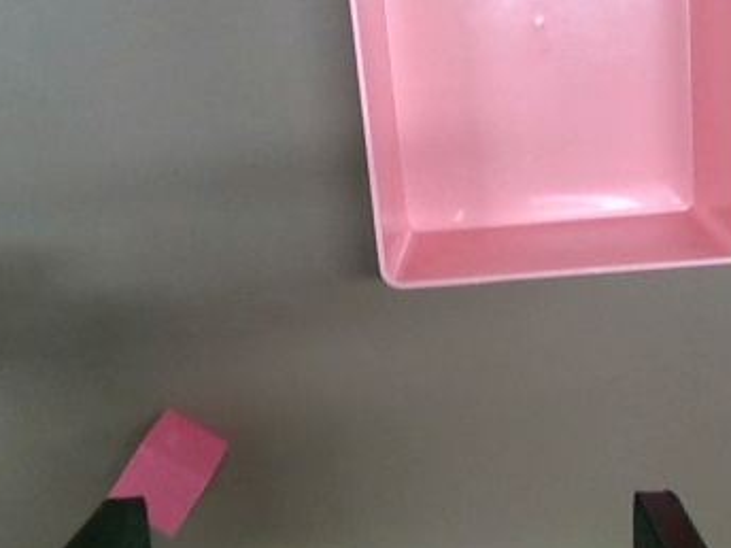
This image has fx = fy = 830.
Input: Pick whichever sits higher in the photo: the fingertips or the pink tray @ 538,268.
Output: the pink tray @ 538,268
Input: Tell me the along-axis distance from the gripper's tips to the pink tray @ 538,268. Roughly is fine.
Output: 38 cm
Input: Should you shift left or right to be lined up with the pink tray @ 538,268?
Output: right
